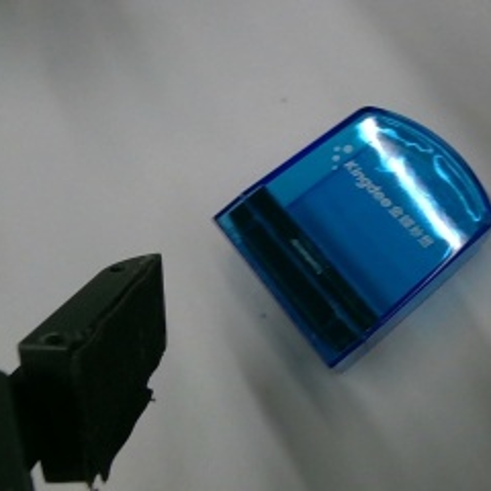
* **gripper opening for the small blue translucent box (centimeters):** 5.8
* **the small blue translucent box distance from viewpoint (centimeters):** 11.2
